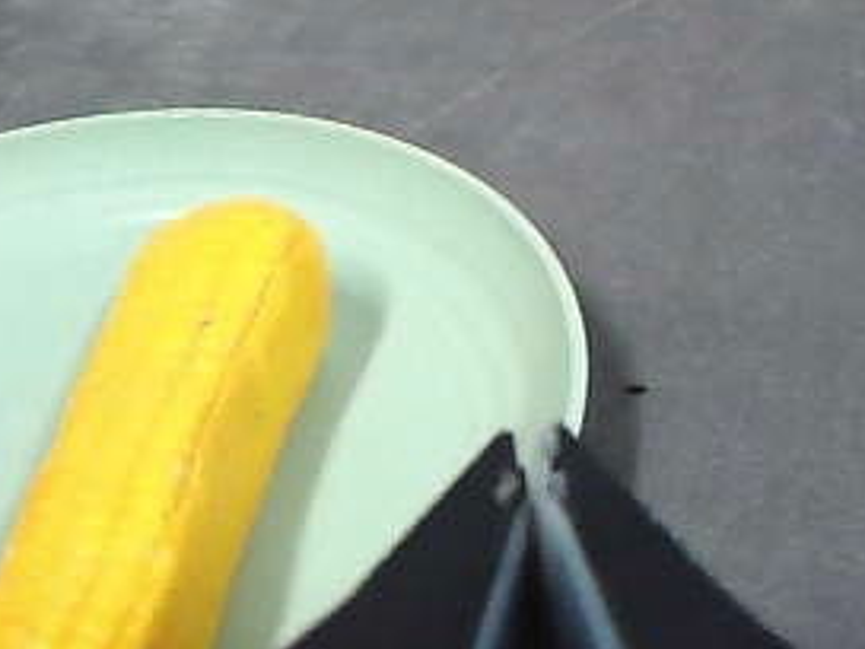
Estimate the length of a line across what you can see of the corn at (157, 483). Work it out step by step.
Real size ≈ 3.8 cm
Edges: (55, 441), (252, 522)
Apparent size = √((252 - 55)² + (522 - 441)²) = 213 px
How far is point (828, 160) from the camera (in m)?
0.38
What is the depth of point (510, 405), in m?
0.30
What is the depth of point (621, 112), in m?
0.41
